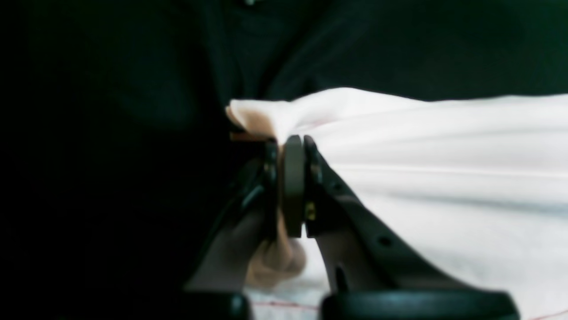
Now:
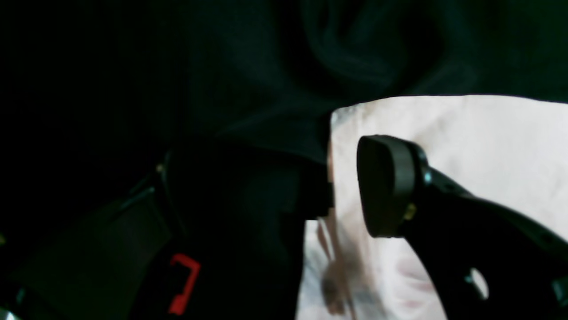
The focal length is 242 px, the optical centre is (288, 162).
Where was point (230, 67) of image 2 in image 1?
[150, 133]
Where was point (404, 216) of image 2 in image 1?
on the gripper
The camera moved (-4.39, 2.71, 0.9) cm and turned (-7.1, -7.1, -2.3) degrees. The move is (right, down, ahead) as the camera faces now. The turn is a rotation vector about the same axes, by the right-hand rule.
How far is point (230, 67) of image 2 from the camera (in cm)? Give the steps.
Match in image 1: (150, 133)
Lens distortion: small
With the camera's turn undone = (150, 133) rotated by (7.1, 7.1, 2.3) degrees = (186, 100)
Shift in x = 186 - 230 = -44 px
Pixels from centre = 186 - 288 = -102 px
Depth = (focal length * move right - pixels from centre * move ahead) / shift = (242 * (-4.39) - (-102) * 0.9) / (-44) = (-1062.38 - (-91.8)) / (-44) = -970.58 / (-44) = 22.1 cm
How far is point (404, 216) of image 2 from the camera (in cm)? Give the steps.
Match in image 1: it moves with the camera, so can't triangulate
Depth ~ 7.6 cm
